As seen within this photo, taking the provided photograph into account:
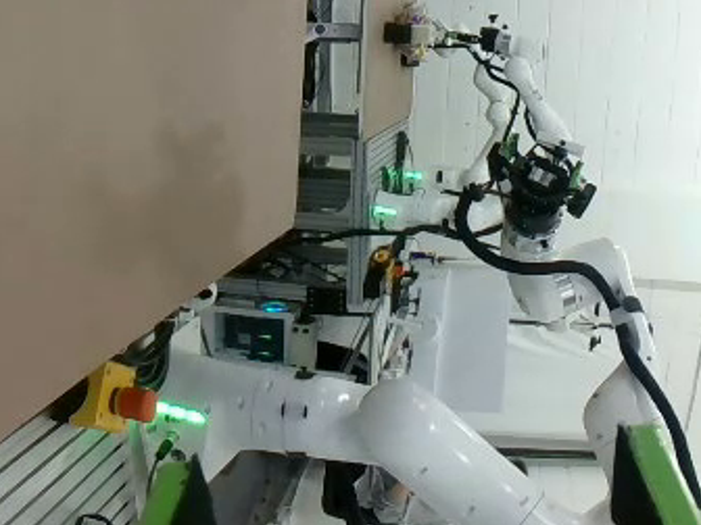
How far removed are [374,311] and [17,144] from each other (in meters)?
2.38

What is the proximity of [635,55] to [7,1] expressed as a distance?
4270 mm

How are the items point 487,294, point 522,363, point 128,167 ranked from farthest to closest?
point 522,363 > point 487,294 > point 128,167

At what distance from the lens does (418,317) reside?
297.2 cm

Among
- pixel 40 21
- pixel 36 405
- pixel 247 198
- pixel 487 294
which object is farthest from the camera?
pixel 487 294

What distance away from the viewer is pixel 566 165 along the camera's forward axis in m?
1.00

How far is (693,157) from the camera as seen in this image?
412.5cm

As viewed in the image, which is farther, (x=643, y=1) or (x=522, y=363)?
(x=522, y=363)

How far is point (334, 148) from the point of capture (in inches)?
114.92

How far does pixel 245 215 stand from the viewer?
927 mm

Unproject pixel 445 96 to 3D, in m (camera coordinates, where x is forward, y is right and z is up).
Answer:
(4.216, 0.539, 0.951)

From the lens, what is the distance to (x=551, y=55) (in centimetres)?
422.5

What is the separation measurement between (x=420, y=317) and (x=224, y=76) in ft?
7.39

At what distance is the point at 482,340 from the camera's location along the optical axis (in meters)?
2.81

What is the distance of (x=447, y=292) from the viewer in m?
2.95

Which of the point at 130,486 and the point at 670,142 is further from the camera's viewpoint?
the point at 670,142

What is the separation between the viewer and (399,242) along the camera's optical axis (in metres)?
2.86

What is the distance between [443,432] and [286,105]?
0.50 m

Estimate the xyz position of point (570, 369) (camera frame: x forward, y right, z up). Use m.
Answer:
(4.584, 1.385, -0.683)

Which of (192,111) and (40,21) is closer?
(40,21)

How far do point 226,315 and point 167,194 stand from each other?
262.8 cm

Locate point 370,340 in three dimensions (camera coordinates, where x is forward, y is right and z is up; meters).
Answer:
(2.834, 0.074, -0.296)

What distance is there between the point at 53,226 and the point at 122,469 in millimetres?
524
